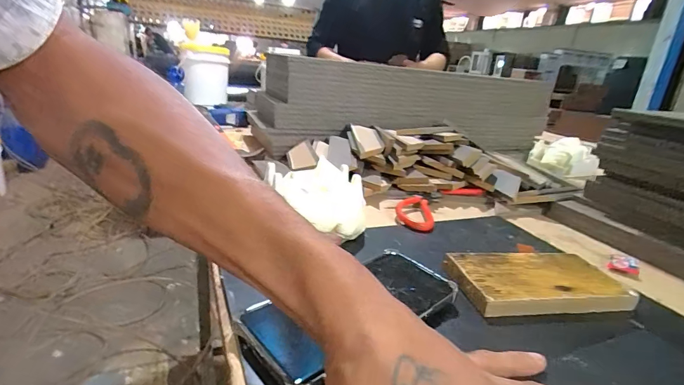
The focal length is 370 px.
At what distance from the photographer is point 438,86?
2.548ft

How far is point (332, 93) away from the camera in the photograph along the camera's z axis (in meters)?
0.704

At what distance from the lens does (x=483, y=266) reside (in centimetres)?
34.4

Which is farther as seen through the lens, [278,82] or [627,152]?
[278,82]

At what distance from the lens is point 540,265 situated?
359 mm

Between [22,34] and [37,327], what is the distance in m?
1.596

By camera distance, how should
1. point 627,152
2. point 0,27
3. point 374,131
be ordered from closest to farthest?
point 0,27, point 627,152, point 374,131

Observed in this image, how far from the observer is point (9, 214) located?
6.999ft

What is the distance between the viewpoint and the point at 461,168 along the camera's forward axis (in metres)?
0.562

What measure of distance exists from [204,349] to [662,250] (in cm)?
133.3

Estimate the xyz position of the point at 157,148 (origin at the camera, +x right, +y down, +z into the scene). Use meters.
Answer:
(-0.100, -0.024, 0.199)

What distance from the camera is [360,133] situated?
697mm

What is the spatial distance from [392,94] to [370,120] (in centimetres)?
7.3

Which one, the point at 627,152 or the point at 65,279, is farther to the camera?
the point at 65,279

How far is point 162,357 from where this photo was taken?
1275 mm

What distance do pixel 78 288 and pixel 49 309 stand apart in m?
0.153

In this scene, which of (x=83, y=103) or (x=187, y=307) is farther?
(x=187, y=307)

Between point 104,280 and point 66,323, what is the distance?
263 millimetres

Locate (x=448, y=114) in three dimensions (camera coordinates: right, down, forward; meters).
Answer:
(0.233, -0.170, 0.805)

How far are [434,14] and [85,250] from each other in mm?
1908

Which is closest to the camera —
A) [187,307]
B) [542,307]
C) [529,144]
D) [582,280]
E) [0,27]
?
[0,27]

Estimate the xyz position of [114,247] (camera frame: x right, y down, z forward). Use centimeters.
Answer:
(-115.6, 27.9, 186.6)

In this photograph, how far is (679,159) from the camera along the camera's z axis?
1.375 ft
